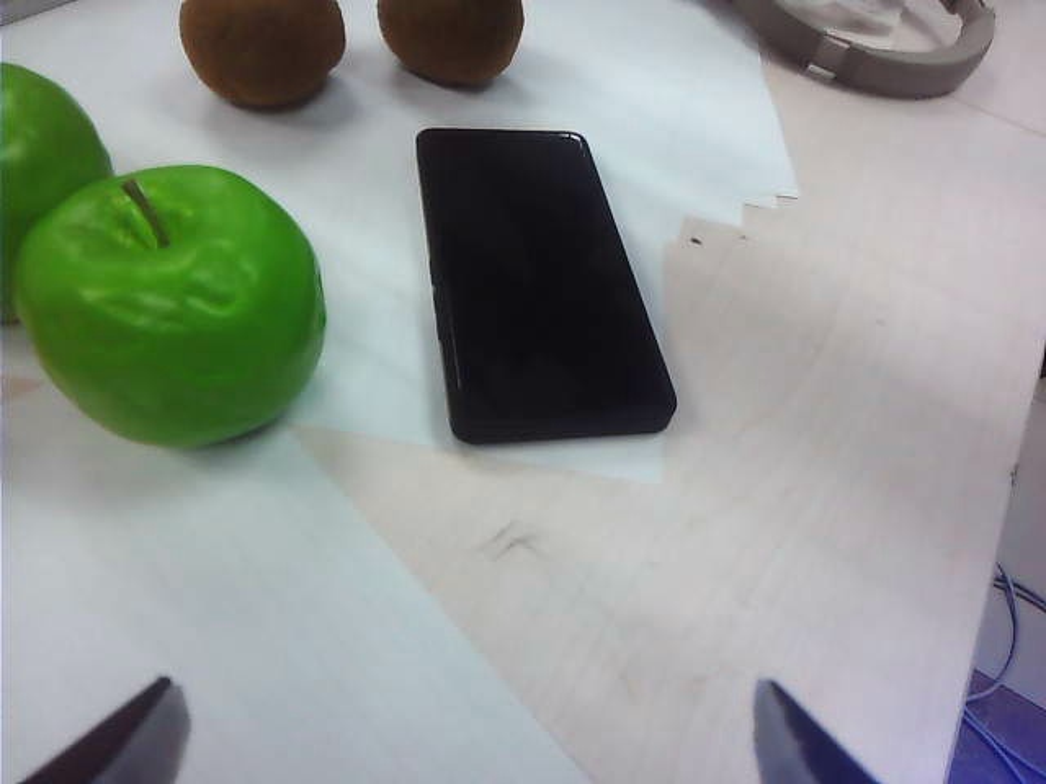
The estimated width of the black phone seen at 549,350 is 3.1 in.
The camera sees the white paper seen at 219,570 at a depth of 8.3 in.
